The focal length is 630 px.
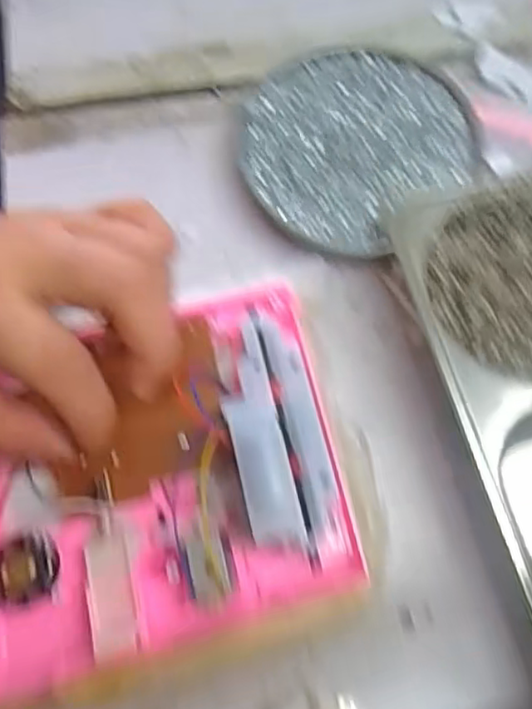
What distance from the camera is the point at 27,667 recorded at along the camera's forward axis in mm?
253

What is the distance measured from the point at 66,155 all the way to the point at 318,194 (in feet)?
0.503

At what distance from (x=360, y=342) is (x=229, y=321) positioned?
0.253 feet

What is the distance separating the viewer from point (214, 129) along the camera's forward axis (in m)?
0.370

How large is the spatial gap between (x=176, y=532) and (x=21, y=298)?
4.65 inches

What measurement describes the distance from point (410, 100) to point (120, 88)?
0.175 meters

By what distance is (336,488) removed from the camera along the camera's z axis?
26.0 cm

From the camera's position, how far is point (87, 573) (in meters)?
0.265

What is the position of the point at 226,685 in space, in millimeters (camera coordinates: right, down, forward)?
(-16, 140, 285)

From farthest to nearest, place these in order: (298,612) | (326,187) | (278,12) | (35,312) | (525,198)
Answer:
(278,12) > (326,187) > (525,198) > (298,612) > (35,312)

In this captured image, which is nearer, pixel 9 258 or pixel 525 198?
pixel 9 258

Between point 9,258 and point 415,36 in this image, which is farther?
point 415,36

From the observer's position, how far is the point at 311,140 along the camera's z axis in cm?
35.1

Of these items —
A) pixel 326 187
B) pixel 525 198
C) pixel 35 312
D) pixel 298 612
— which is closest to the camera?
pixel 35 312

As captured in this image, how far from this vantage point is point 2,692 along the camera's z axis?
0.250 metres

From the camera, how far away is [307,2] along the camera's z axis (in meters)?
0.393

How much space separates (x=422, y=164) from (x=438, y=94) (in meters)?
0.051

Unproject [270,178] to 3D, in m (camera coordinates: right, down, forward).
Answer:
(0.003, -0.099, 0.344)

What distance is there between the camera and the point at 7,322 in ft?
0.680

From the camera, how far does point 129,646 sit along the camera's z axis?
0.255m

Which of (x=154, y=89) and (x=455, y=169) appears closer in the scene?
(x=455, y=169)

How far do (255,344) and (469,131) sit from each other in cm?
18.7

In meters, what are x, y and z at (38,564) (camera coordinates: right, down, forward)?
(-0.091, 0.083, 0.267)
